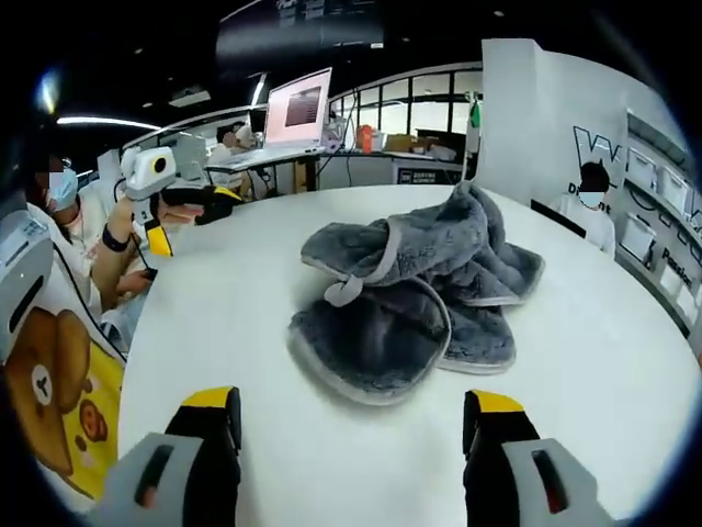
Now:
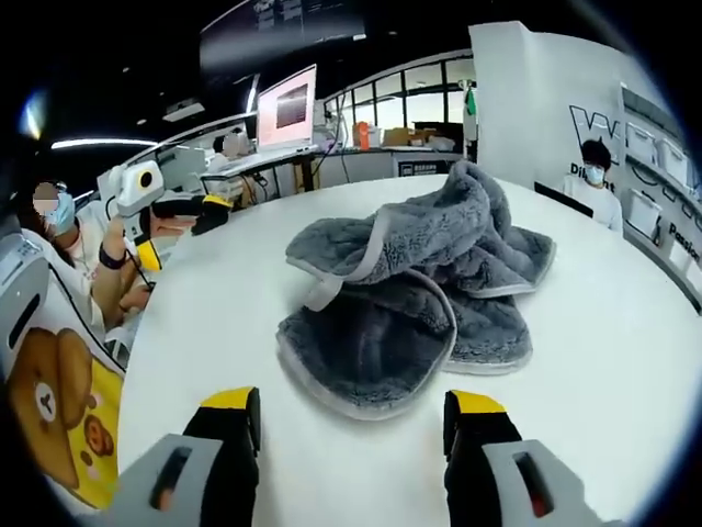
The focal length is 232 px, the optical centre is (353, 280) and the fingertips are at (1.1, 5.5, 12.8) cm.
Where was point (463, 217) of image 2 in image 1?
[464, 235]
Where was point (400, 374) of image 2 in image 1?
[401, 367]
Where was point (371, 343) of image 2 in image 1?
[376, 339]
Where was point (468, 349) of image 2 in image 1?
[460, 350]
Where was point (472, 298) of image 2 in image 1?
[464, 305]
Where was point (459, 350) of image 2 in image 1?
[452, 350]
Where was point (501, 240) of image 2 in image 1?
[495, 256]
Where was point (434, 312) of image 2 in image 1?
[432, 315]
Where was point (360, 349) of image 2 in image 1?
[366, 344]
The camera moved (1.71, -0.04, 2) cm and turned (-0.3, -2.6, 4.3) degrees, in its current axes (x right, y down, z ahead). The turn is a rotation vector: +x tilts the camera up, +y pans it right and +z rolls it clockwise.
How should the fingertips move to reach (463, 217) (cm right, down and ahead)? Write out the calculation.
In image 1: (464, 235)
Lens distortion: too large to triangulate
Depth ≈ 14.1 cm
Right of the camera ≈ 7.5 cm
Down from the camera ≈ -4.3 cm
From the fingertips = (right, down, depth) - fingertips = (7.5, -4.3, 14.1) - (1.1, 5.5, 12.8) = (6.4, -9.8, 1.3) cm
Would the fingertips close on that exact spot? no
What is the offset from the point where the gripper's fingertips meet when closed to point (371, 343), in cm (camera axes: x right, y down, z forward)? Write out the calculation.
In image 1: (376, 339)
Lens distortion: small
Without the rotation = (376, 339) rotated by (0.3, 2.6, -4.3) degrees = (391, 336)
Parallax in x = 391 - 371 = 20 px
Pixels from centre = 391 - 353 = 38 px
Depth = (focal length · move right - pixels from centre · move ahead) / parallax = (232 · 1.71 - 38 · 2) / 20 = (396.72 - 76) / 20 = 320.72 / 20 = 16.0 cm
Right of the camera = (x - centre x) · depth / focal length = (371 - 353) · 16.0 / 232 = 1.2 cm
Down from the camera = (y - centre y) · depth / focal length = (343 - 280) · 16.0 / 232 = 4.3 cm
From the fingertips = (right, down, depth) - fingertips = (1.2, 4.3, 16.0) - (1.1, 5.5, 12.8) = (0.1, -1.2, 3.2) cm
Would the fingertips close on that exact spot? no
